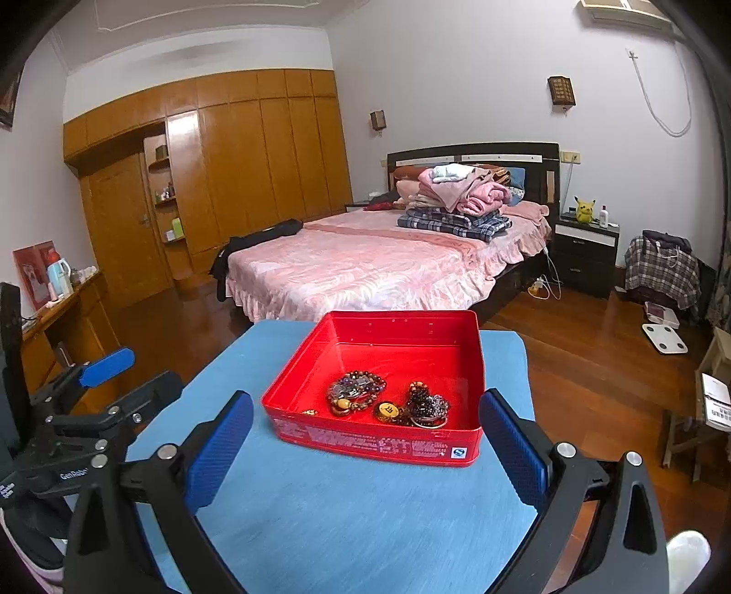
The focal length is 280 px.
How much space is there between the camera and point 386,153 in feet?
9.719

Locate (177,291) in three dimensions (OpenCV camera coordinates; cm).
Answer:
(-231.5, -25.0, 290.4)

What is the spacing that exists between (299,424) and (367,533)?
0.461 feet

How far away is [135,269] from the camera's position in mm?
2565

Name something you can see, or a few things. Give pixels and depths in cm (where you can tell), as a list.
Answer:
- red tin box [379, 446]: 26.7 cm
- brown bead bracelet [357, 392]
- stool [699, 419]

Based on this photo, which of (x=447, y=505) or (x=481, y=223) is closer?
(x=447, y=505)

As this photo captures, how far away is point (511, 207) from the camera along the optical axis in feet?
5.789

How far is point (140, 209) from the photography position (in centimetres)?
239.1

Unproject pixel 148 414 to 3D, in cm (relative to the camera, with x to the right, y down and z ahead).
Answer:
(-11.1, 5.2, 10.5)

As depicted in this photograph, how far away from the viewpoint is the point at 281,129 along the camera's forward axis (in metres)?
2.819

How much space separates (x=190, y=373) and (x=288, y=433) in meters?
1.473

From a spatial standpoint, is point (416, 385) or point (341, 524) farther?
point (416, 385)

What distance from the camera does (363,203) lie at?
3.252 meters

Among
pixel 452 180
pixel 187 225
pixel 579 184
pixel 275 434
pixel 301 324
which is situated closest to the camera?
pixel 275 434

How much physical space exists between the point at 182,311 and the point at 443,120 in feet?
10.406

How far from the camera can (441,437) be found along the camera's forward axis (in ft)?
0.779

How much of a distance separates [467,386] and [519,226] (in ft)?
5.064

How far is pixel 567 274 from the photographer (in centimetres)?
156.4
